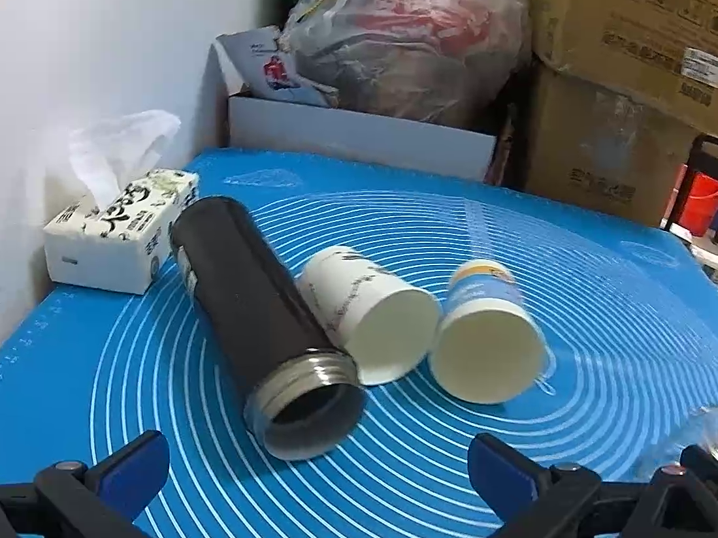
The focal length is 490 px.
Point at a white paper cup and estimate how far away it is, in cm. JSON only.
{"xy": [379, 317], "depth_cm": 27.7}
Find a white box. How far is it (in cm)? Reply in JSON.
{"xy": [270, 126], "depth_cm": 64.2}
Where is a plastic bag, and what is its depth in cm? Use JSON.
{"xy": [423, 43], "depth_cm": 58.8}
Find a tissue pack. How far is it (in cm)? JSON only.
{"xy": [117, 247], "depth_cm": 33.6}
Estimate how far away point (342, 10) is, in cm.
61.7
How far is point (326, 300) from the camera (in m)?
0.298
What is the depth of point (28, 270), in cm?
34.3
